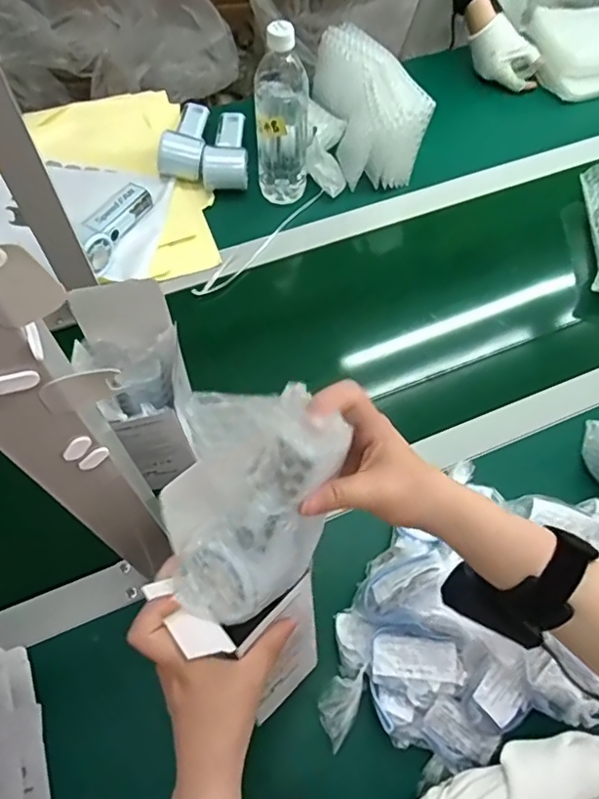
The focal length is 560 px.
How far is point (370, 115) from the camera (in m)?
0.741
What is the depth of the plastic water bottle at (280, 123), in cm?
71.0
